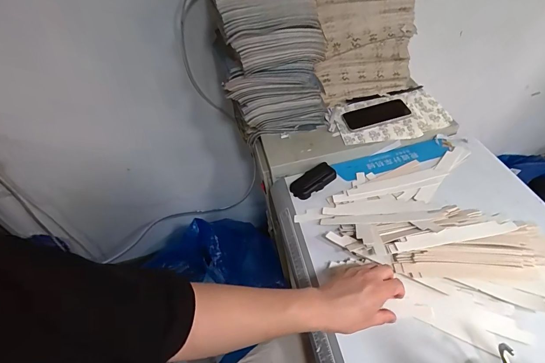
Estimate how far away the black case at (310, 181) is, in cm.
72.9
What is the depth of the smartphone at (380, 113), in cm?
82.5
